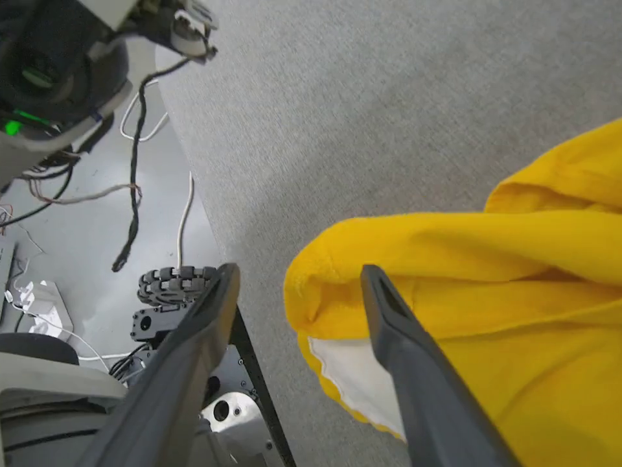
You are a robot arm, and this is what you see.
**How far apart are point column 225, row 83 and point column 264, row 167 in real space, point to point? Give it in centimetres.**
It comes to 12.1 cm.

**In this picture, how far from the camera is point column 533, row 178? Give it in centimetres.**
I'd say 14.4 cm.

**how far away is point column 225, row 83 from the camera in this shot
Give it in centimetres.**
It's roughly 31.1 cm from the lens.

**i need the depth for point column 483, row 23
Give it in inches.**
The depth is 7.5 in.

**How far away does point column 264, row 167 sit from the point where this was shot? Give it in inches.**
It's roughly 10.0 in from the lens.

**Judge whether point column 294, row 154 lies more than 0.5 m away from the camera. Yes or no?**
No

